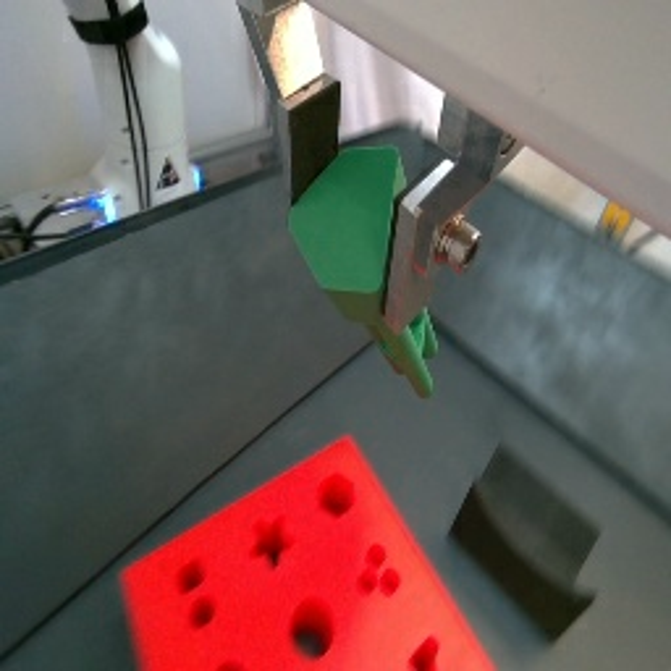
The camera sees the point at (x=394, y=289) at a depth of 12.3 cm.
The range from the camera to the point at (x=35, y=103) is 75.2 cm.
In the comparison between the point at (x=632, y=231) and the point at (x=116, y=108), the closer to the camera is the point at (x=116, y=108).
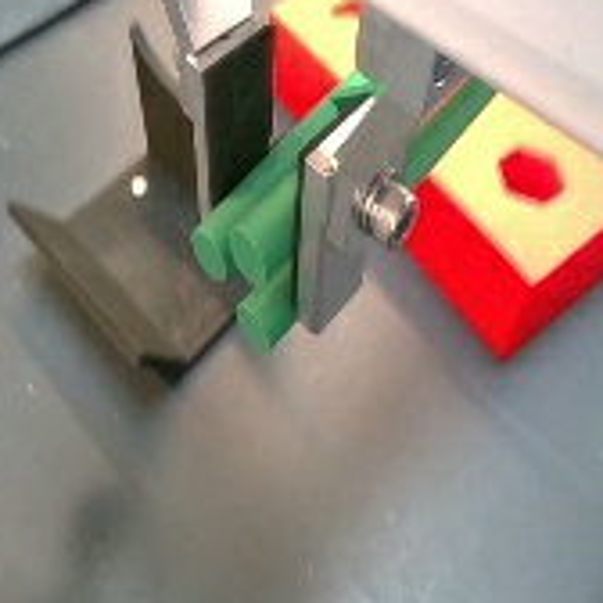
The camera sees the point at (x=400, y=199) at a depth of 11.1 cm.
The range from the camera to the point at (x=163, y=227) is 34.4 cm.
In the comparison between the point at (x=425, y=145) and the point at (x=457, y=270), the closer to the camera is the point at (x=425, y=145).
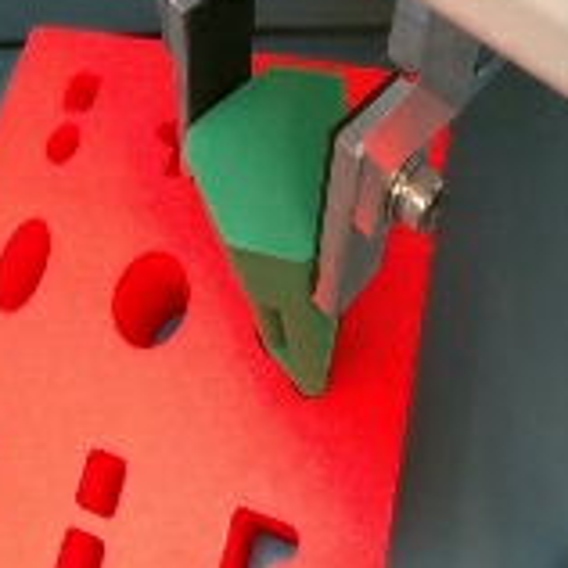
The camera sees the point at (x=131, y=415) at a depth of 22.4 cm.
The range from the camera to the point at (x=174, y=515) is 20.9 cm.
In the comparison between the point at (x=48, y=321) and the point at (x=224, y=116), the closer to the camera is the point at (x=224, y=116).
